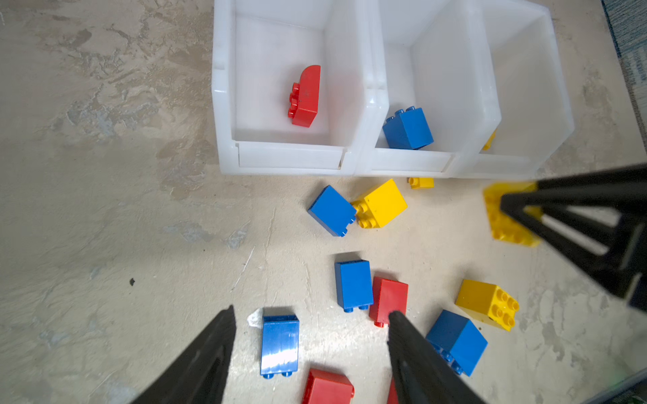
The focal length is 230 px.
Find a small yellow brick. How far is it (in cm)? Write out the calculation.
Position in the image: (419, 182)
Edges: (409, 183), (433, 183)
Size in the image = 433 - 409 = 24 px
True size ≈ 2.8 cm
Depth = focal length × true size / size in the image = 230 × 2.8 / 24 = 26.8 cm
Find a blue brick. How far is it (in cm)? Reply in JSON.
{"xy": [455, 337], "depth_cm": 22.5}
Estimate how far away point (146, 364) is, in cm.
17.9
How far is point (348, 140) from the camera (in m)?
0.205
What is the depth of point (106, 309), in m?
0.178
